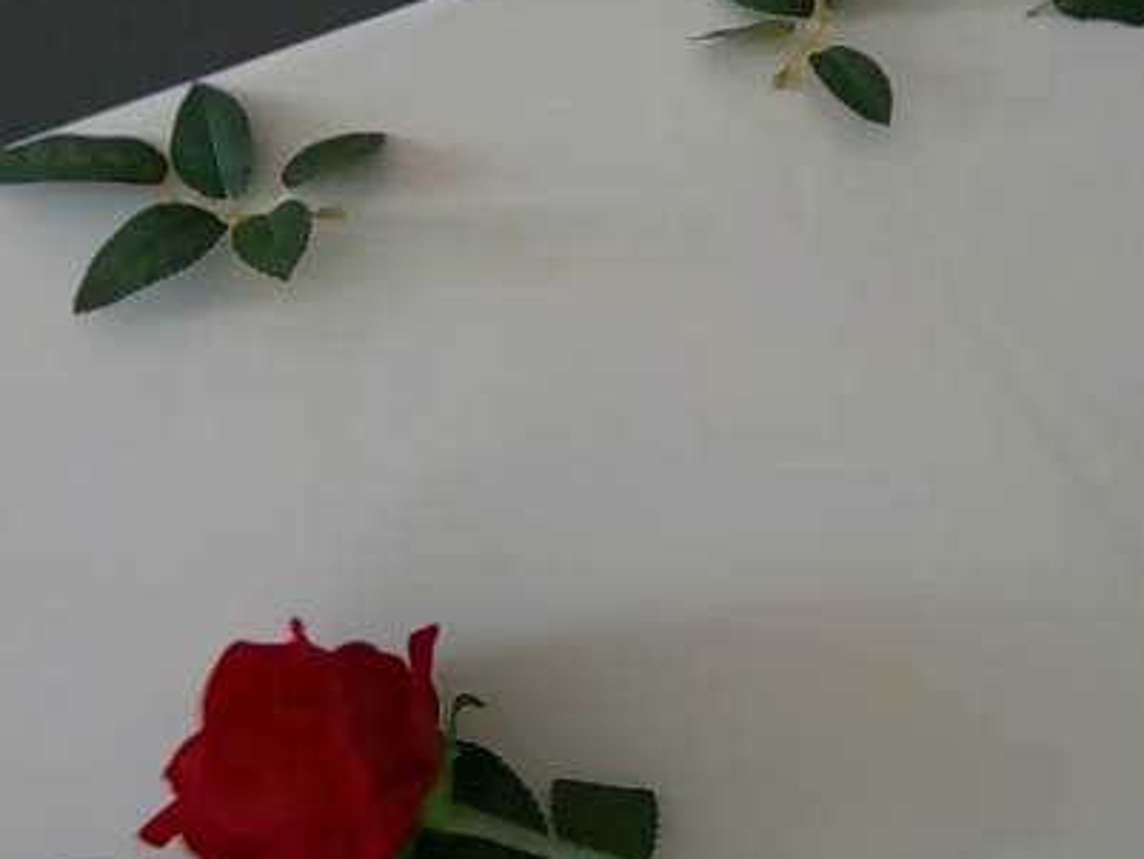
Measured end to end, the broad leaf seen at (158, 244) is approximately 48 millimeters.
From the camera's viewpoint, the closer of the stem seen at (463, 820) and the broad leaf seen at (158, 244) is the stem.
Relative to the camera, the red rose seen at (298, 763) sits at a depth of 284 millimeters.
